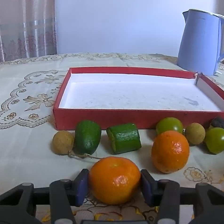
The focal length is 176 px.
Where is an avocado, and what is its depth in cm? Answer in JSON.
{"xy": [87, 136], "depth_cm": 18.9}
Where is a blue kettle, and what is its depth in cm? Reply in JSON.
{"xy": [203, 42], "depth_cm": 48.3}
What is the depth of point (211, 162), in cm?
19.2
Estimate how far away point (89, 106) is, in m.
0.288
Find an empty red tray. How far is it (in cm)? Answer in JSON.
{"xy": [144, 120], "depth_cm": 23.1}
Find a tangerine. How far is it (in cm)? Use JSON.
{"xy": [114, 180], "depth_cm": 12.6}
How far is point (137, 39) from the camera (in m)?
1.095
